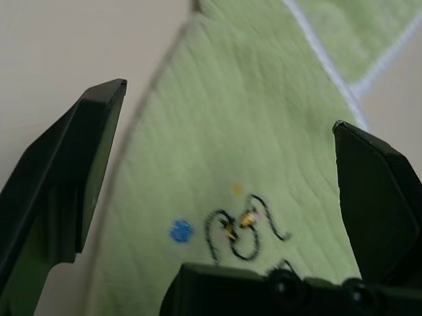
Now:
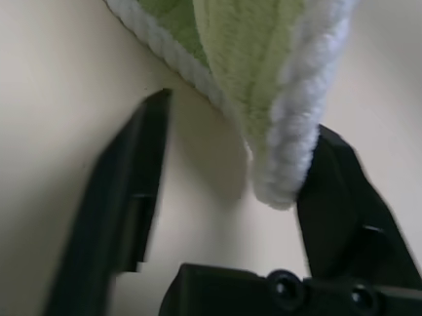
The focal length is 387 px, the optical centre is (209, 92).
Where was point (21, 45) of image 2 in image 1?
[140, 37]
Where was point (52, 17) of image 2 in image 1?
[144, 13]
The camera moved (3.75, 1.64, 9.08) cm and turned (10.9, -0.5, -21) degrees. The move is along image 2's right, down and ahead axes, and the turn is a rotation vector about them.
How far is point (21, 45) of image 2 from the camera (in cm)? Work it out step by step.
In image 1: (140, 37)
Lens distortion: small
Corrected for the turn = (140, 37) rotated by (-10.9, 0.5, 21) degrees = (155, 89)
Parallax in x = 155 - 21 = 134 px
Pixels from centre = 155 - 209 = -54 px
Depth = (focal length * move right - pixels from centre * move ahead) / parallax = (387 * 3.75 - (-54) * 9.08) / 134 = (1451.25 - (-490.32)) / 134 = 1941.57 / 134 = 14.5 cm
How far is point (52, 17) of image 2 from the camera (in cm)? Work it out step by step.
In image 1: (144, 13)
Lens distortion: small
Corrected for the turn = (144, 13) rotated by (-10.9, 0.5, 21) degrees = (168, 69)
Parallax in x = 168 - 52 = 116 px
Pixels from centre = 168 - 209 = -41 px
Depth = (focal length * move right - pixels from centre * move ahead) / parallax = (387 * 3.75 - (-41) * 9.08) / 116 = (1451.25 - (-372.28)) / 116 = 1823.53 / 116 = 15.7 cm
